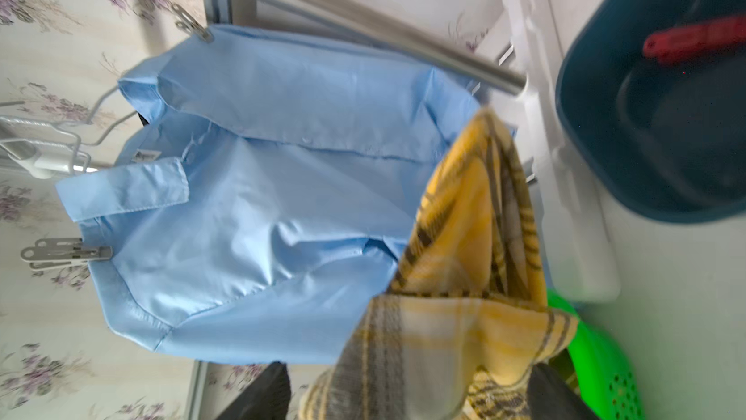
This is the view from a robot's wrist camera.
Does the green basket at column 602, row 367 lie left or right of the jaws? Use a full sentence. Horizontally, the green basket at column 602, row 367 is offset from the gripper to the right.
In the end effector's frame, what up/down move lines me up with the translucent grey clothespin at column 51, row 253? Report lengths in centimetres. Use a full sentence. The up/down move of the end effector in its own frame that lines it up with the translucent grey clothespin at column 51, row 253 is 6.8 centimetres down.
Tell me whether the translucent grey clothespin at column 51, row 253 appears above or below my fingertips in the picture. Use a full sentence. The translucent grey clothespin at column 51, row 253 appears above the fingertips in the picture.
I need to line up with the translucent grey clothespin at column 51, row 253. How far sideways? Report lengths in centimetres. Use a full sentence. The left/right displacement of the translucent grey clothespin at column 51, row 253 relative to the tool tip is 32.2 centimetres to the left.
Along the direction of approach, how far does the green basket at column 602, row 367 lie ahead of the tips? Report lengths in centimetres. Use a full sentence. The green basket at column 602, row 367 lies ahead of the gripper tips, along the gripper axis, by 6.9 centimetres.
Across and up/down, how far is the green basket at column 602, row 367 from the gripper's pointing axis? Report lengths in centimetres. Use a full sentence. Aligning the claw with the green basket at column 602, row 367 in the gripper frame takes 12.7 centimetres to the right and 8.4 centimetres down.
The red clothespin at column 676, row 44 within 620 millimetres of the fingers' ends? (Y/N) Y
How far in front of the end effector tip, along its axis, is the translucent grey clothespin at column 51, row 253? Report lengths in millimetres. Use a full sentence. The axial distance from the jaws to the translucent grey clothespin at column 51, row 253 is 161 millimetres.
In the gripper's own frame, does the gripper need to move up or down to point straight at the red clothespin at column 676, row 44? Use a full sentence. To aim directly at the red clothespin at column 676, row 44, the end effector must shift, in its own frame, up.
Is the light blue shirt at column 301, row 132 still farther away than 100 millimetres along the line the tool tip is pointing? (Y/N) Y
